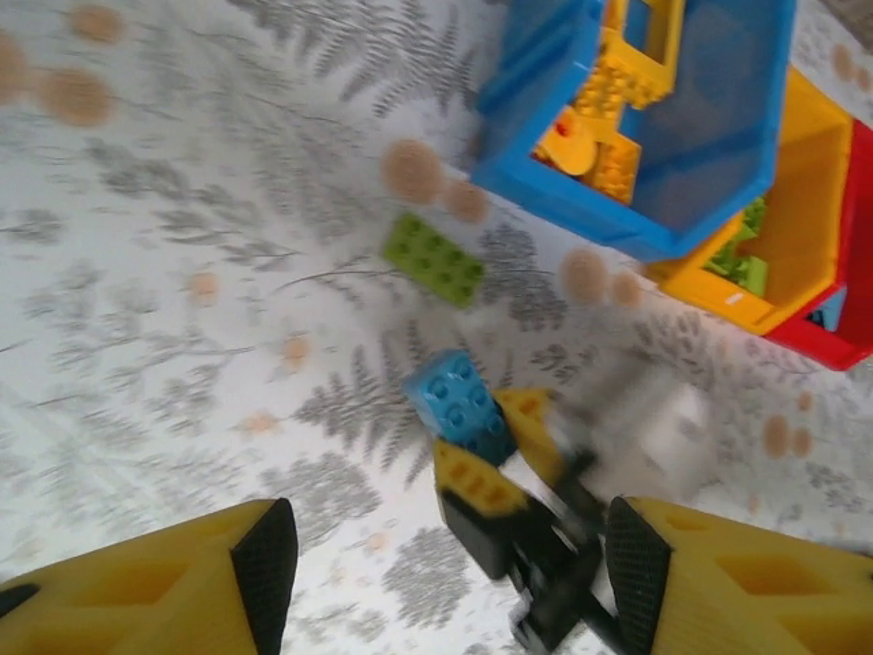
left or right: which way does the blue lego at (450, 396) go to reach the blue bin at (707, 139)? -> right
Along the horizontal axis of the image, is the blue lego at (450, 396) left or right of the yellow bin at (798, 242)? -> left
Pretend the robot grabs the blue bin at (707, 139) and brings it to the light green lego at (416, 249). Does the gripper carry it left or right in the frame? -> left
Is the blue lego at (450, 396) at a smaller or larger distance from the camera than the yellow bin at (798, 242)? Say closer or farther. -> closer
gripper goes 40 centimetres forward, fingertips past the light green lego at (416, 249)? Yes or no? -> yes
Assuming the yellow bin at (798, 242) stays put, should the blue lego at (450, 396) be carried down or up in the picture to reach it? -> up
